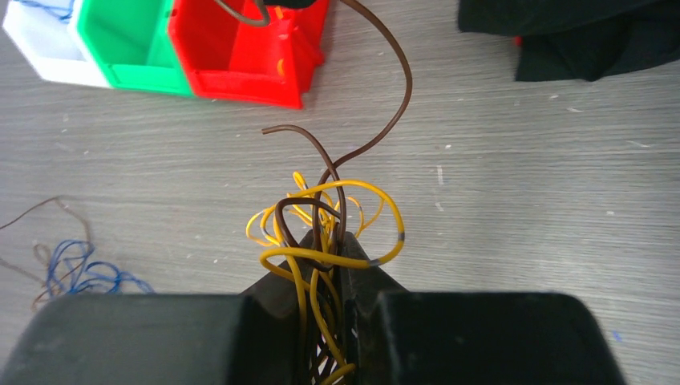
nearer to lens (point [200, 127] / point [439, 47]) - Point [439, 47]
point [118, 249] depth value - 15.7 inches
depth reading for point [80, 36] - 13.7 inches
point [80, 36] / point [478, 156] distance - 15.8 inches
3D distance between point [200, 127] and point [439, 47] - 10.1 inches
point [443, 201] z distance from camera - 11.3 inches
